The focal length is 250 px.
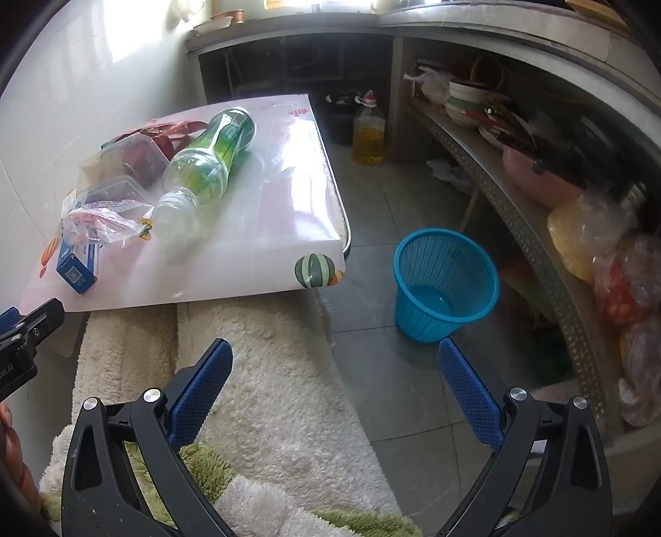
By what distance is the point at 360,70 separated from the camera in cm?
114.9

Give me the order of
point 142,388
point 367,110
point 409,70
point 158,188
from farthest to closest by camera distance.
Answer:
1. point 367,110
2. point 409,70
3. point 158,188
4. point 142,388

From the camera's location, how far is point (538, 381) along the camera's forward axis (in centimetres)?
52.8

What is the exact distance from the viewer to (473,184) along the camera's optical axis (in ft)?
3.239

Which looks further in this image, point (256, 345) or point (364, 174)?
point (364, 174)

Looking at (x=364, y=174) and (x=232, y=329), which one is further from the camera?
(x=364, y=174)

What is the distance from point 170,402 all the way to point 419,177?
1.233 metres

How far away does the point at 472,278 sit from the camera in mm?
603

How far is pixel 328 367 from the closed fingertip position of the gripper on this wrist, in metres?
0.083

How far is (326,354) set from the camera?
0.685 ft

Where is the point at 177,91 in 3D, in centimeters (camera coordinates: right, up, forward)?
(-72.7, 81.9, 75.0)

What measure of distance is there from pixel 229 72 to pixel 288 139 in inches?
57.57

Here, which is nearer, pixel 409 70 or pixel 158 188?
pixel 158 188

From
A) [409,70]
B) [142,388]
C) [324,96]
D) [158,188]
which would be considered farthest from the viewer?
[324,96]

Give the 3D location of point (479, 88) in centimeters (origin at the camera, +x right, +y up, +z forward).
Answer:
(46.1, 59.6, 56.4)

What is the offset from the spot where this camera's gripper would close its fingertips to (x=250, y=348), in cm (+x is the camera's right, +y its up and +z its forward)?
(-6.9, -2.3, 5.6)

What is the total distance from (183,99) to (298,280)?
4.072 ft

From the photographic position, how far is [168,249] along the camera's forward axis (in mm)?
211

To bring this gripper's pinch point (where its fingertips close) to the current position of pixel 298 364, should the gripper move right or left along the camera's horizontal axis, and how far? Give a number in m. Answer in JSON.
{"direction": "left", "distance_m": 0.031}

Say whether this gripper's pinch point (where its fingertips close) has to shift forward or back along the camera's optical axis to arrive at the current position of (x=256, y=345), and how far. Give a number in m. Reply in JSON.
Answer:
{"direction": "forward", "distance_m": 0.058}

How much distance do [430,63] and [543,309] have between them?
1.018m

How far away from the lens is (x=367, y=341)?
2.155 ft

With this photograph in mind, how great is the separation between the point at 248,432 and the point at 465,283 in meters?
0.644

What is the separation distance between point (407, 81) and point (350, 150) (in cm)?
50.9

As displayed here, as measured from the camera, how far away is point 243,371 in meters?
0.171

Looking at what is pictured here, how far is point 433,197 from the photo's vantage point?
101.0cm

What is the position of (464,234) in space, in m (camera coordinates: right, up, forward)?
(0.411, 0.122, 0.742)
